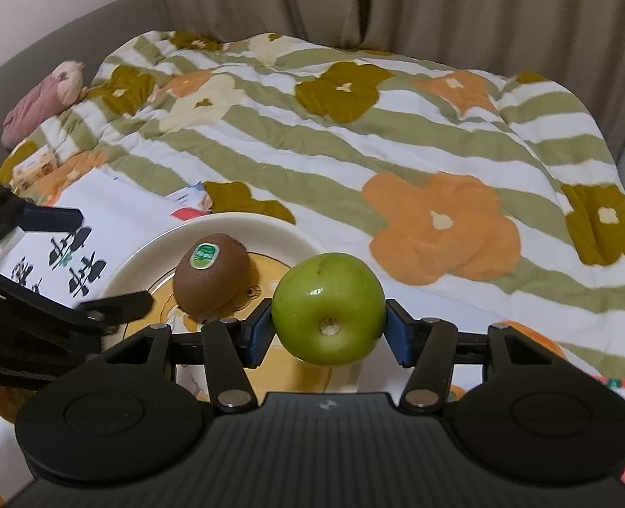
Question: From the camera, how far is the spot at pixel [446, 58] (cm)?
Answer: 88.8 cm

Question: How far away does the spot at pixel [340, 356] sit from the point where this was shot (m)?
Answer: 0.118 m

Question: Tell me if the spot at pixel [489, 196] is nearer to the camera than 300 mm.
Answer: no

